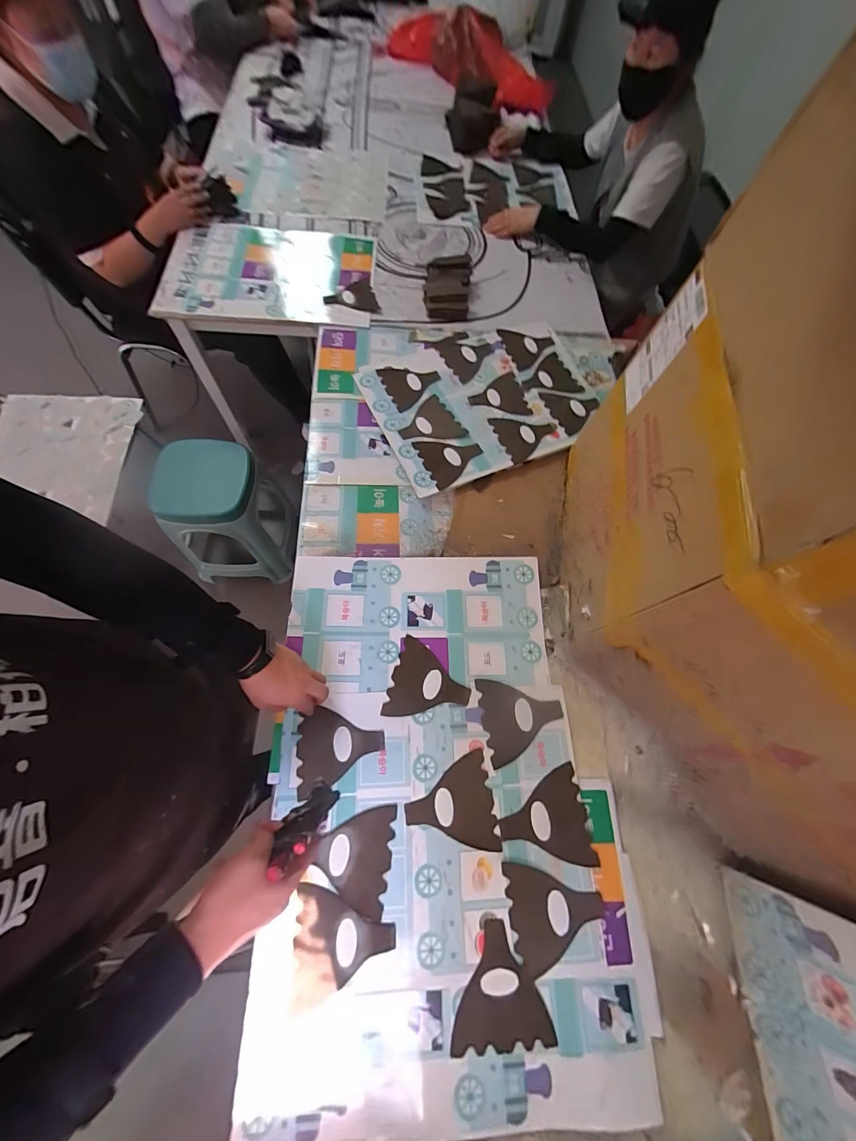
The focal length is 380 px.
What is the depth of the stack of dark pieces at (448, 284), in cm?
99.0
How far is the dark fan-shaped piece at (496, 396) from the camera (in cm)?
89.7
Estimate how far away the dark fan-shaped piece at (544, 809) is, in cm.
57.1
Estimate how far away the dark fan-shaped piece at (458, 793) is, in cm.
57.6
